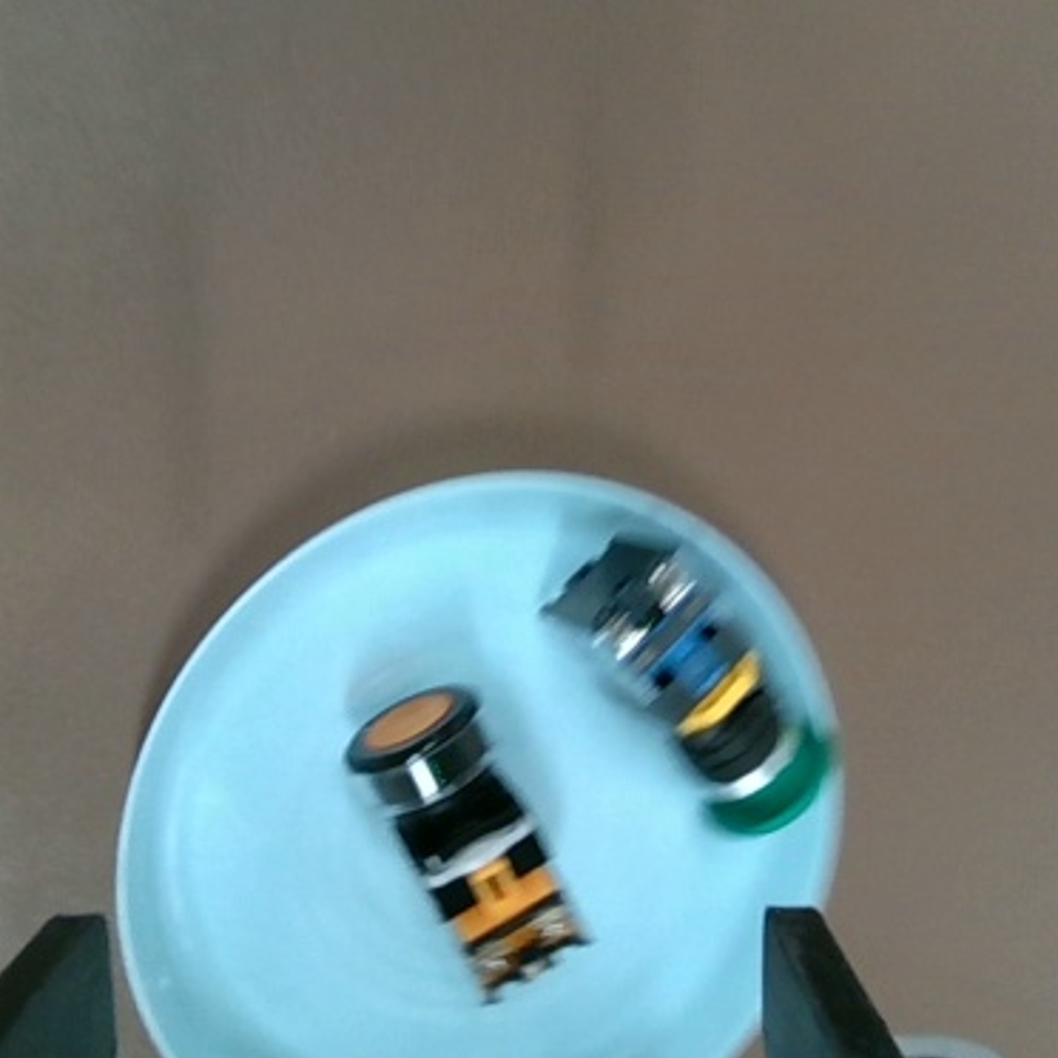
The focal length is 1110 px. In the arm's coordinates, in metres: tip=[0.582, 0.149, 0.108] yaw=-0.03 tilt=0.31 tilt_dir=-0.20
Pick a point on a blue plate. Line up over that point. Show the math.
Blue plate: pixel (305, 988)
Where the gripper would land: (334, 710)
Gap right in the image ~ -0.011 m
Gap up in the image ~ -0.071 m
Image right, in the arm's axes = (cos(yaw), sin(yaw)) = (cos(-0.03), sin(-0.03)) = (1.000, -0.030)
Image up, in the arm's axes = (-sin(yaw), cos(yaw)) = (0.030, 1.000)
Move = gap right * image right + gap up * image up = -0.011 * (1.000, -0.030) + (-0.071) * (0.030, 1.000) = (-0.013, -0.071) m
Target = tip + move = (0.582, 0.149) + (-0.013, -0.071) = (0.569, 0.078) m
Distance to move = sqrt((-0.013)**2 + (-0.071)**2) = 0.072 m
Lined up before the move (within 0.02 m)? 0.072 >= 0.02, so no
